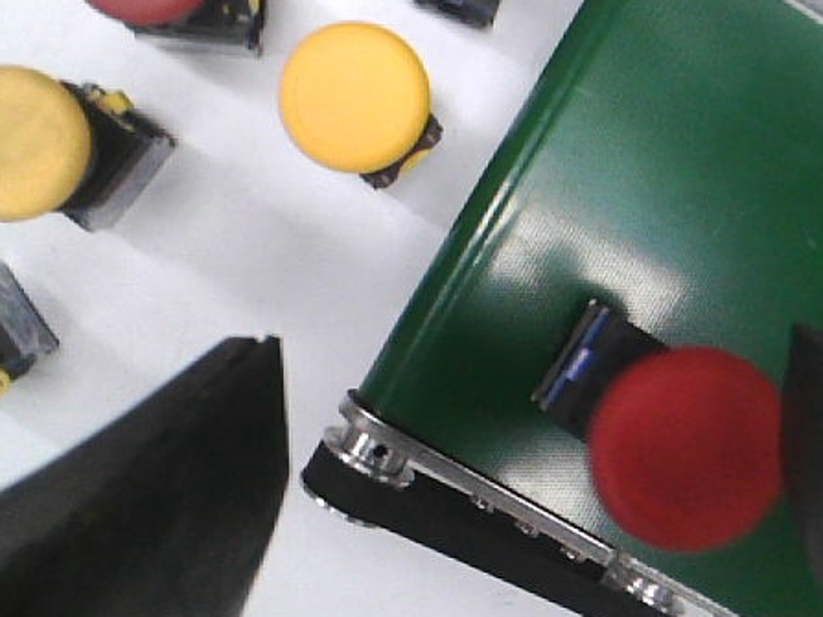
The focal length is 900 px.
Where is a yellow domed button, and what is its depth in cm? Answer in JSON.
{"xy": [15, 126], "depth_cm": 22.4}
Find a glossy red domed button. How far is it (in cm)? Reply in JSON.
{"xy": [683, 439], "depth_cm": 17.3}
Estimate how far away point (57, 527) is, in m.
0.068
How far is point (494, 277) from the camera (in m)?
0.238
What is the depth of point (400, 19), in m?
0.305
